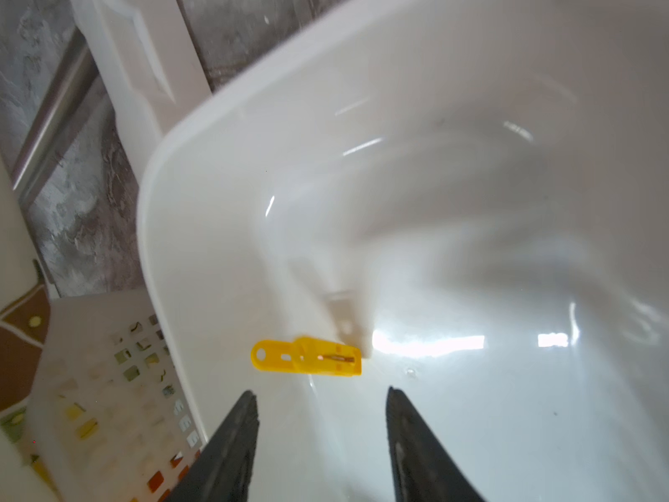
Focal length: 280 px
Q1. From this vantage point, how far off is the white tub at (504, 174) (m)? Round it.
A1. 0.10

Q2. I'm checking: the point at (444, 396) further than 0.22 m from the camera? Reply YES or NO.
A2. NO

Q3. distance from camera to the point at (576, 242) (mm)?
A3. 100

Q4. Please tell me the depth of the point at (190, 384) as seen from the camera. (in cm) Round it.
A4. 12

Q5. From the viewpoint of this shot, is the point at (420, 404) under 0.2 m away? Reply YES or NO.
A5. YES

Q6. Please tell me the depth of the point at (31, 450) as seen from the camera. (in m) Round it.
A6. 0.11

